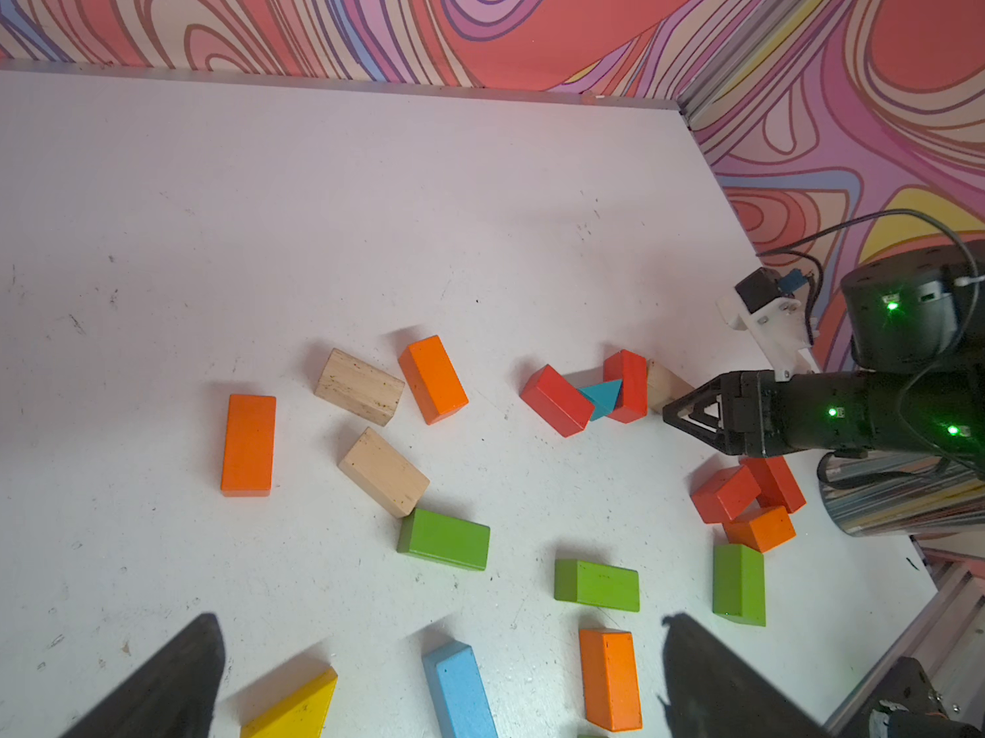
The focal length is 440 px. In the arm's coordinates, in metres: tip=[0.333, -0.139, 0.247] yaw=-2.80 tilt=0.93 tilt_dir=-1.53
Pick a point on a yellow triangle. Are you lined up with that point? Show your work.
Yellow triangle: at (286, 731)
Spot straight below the gripper: (308, 607)
Error right in the picture ≈ -0.008 m
Error up in the picture ≈ -0.058 m
Picture right, in the arm's axes = (cos(yaw), sin(yaw)) = (cos(-2.80), sin(-2.80)) = (-0.942, -0.335)
Picture up, in the arm's axes = (-sin(yaw), cos(yaw)) = (0.335, -0.942)
Move = error right × picture right + error up × picture up = -0.008 × (-0.942, -0.335) + (-0.058) × (0.335, -0.942) = (-0.012, 0.057) m
Target = tip + move = (0.333, -0.139) + (-0.012, 0.057) = (0.321, -0.082) m
Length of the move = √((-0.012)² + 0.057²) = 0.058 m
Lined up (within 0.02 m)? 0.058 ≥ 0.02, so no
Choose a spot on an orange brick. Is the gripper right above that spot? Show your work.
Orange brick: at (427, 369)
Spot straight below the gripper: (308, 607)
Error right in the picture ≈ 0.074 m
Error up in the picture ≈ 0.163 m
Picture right, in the arm's axes = (cos(yaw), sin(yaw)) = (cos(-2.80), sin(-2.80)) = (-0.942, -0.335)
Picture up, in the arm's axes = (-sin(yaw), cos(yaw)) = (0.335, -0.942)
Move = error right × picture right + error up × picture up = 0.074 × (-0.942, -0.335) + 0.163 × (0.335, -0.942) = (-0.015, -0.178) m
Target = tip + move = (0.333, -0.139) + (-0.015, -0.178) = (0.318, -0.317) m
Length of the move = √((-0.015)² + (-0.178)²) = 0.179 m
Lined up (within 0.02 m)? 0.179 ≥ 0.02, so no
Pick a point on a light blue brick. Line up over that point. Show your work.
Light blue brick: at (454, 679)
Spot straight below the gripper: (308, 607)
Error right in the picture ≈ 0.094 m
Error up in the picture ≈ -0.041 m
Picture right, in the arm's axes = (cos(yaw), sin(yaw)) = (cos(-2.80), sin(-2.80)) = (-0.942, -0.335)
Picture up, in the arm's axes = (-sin(yaw), cos(yaw)) = (0.335, -0.942)
Move = error right × picture right + error up × picture up = 0.094 × (-0.942, -0.335) + (-0.041) × (0.335, -0.942) = (-0.102, 0.007) m
Target = tip + move = (0.333, -0.139) + (-0.102, 0.007) = (0.231, -0.132) m
Length of the move = √((-0.102)² + 0.007²) = 0.102 m
Lined up before moving (within 0.02 m)? 0.102 ≥ 0.02, so no
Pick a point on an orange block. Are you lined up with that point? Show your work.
Orange block: at (252, 409)
Spot straight below the gripper: (308, 607)
Error right in the picture ≈ -0.051 m
Error up in the picture ≈ 0.114 m
Picture right, in the arm's axes = (cos(yaw), sin(yaw)) = (cos(-2.80), sin(-2.80)) = (-0.942, -0.335)
Picture up, in the arm's axes = (-sin(yaw), cos(yaw)) = (0.335, -0.942)
Move = error right × picture right + error up × picture up = -0.051 × (-0.942, -0.335) + 0.114 × (0.335, -0.942) = (0.086, -0.090) m
Target = tip + move = (0.333, -0.139) + (0.086, -0.090) = (0.419, -0.229) m
Length of the move = √(0.086² + (-0.090)²) = 0.124 m
Lined up (within 0.02 m)? 0.124 ≥ 0.02, so no
